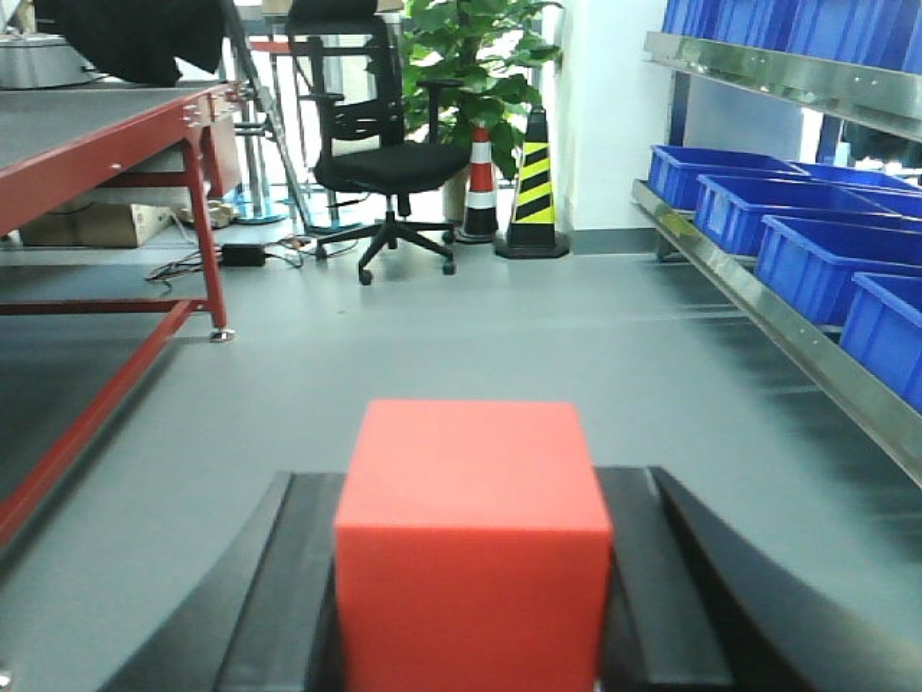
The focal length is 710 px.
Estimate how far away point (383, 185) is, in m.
2.729
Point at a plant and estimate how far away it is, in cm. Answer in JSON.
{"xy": [481, 43], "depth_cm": 332.0}
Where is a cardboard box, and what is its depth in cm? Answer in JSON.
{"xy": [81, 222], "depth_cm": 342.3}
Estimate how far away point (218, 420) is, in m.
1.989
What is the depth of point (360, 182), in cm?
277.8
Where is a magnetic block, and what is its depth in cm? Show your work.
Pixel: (476, 526)
Edges: (336, 546), (610, 546)
Size in pixels = 610 - 336 = 274 px
Actual size: about 3.2 cm
Distance from the camera = focal length * actual size / size in pixels = 710 * 3.2 / 274 = 8.3 cm
